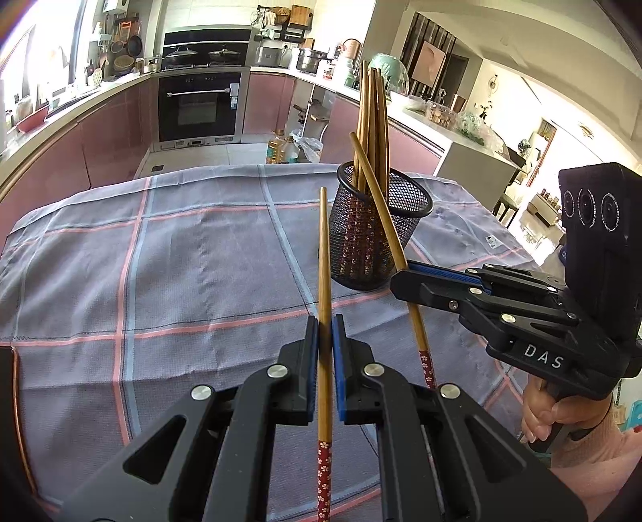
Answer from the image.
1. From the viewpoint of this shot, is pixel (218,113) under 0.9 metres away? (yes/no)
no
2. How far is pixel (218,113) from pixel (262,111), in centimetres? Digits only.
42.7
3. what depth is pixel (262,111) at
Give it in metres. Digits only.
2.008
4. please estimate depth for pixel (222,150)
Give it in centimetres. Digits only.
200.8
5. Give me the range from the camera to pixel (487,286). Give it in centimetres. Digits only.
12.8
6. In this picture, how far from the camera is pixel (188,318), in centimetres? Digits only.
17.6
